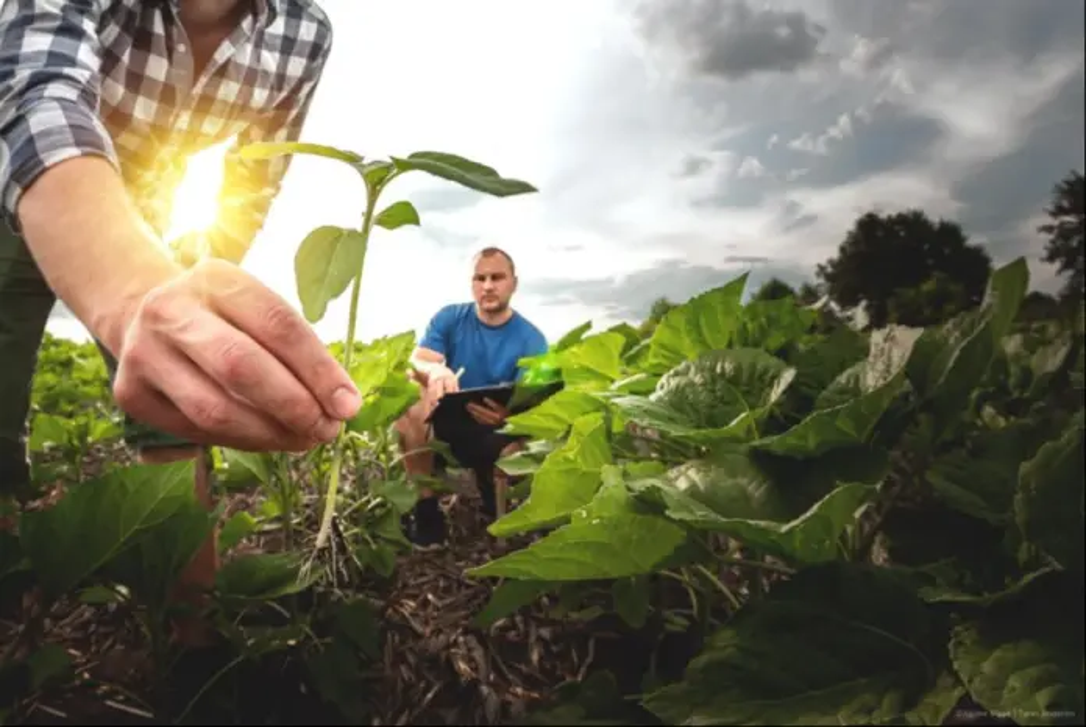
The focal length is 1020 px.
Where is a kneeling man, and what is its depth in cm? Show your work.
Pixel: (459, 367)
Opposite edges: (428, 545), (503, 251)
Size in the image = √((503 − 428)² + (545 − 251)²) = 303 px
True size ≈ 99.9 cm
Depth = focal length × true size / size in the image = 1020 × 99.9 / 303 = 336.3 cm
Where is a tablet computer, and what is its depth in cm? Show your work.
Pixel: (496, 393)
Opposite edges: (431, 412), (562, 386)
Size in the image = √((562 − 431)² + (412 − 386)²) = 134 px
True size ≈ 28.9 cm
Depth = focal length × true size / size in the image = 1020 × 28.9 / 134 = 220.0 cm
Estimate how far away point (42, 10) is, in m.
1.328
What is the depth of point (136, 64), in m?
1.677
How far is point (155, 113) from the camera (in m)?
1.783
